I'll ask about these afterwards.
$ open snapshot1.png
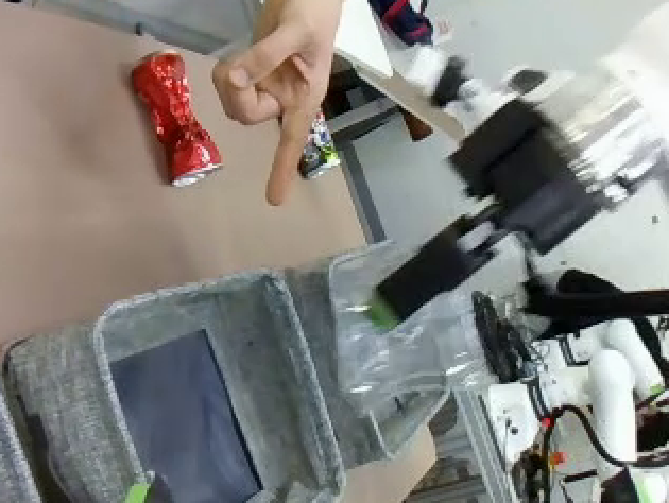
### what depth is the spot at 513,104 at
0.469 m.

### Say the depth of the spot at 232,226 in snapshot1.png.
0.815 m.

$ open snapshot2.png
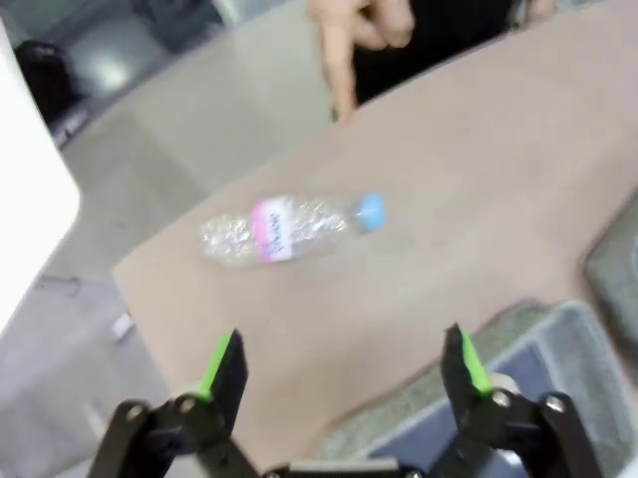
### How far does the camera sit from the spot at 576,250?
0.346 m.

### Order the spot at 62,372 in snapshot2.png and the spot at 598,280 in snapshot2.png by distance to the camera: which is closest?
The spot at 598,280 in snapshot2.png.

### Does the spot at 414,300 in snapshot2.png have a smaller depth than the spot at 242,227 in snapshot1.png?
Yep.

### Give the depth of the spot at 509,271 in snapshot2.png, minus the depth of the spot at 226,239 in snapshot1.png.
-0.448 m.

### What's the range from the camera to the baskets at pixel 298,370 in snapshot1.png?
0.694 m.

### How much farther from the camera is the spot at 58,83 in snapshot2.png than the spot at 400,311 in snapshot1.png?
0.936 m.

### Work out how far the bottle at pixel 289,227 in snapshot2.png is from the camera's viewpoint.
0.317 m.

